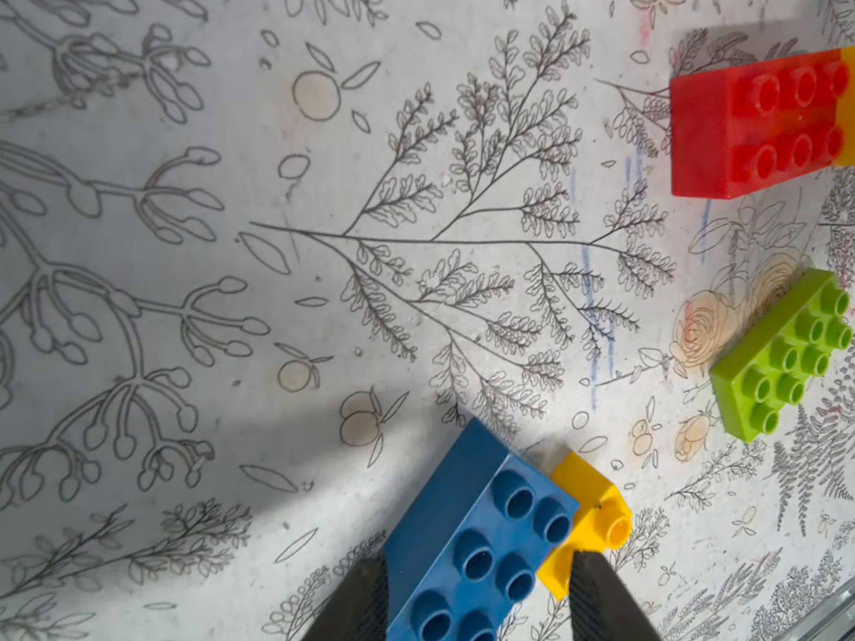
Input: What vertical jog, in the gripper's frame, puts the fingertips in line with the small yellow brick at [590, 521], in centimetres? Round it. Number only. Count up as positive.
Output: -2
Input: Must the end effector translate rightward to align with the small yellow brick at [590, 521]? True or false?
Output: true
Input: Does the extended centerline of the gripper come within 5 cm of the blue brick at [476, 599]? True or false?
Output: true
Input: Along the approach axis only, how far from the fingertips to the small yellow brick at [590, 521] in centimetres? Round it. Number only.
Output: 3
